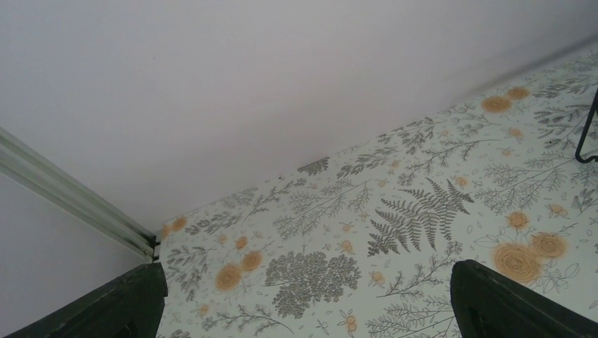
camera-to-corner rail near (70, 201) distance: 43.9 cm
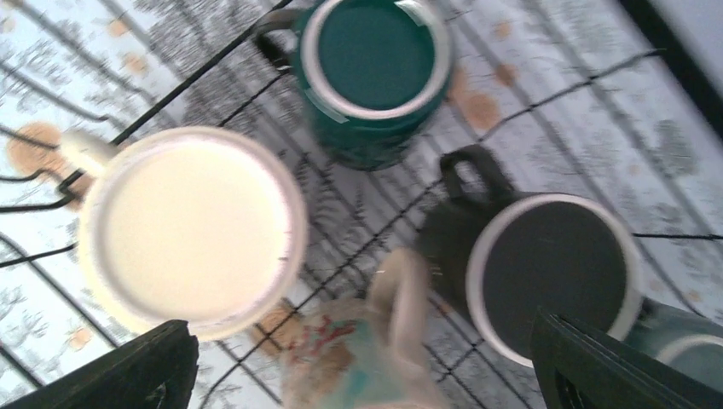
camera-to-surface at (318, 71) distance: 17.5 cm
